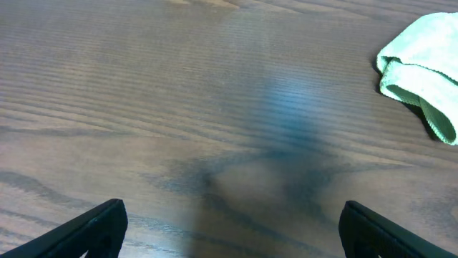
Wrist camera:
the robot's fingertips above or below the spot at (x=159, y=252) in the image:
above
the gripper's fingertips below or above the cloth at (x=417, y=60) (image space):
below
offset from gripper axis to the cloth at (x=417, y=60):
right 18.0 cm and up 3.4 cm
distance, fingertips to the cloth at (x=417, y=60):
24.1 cm
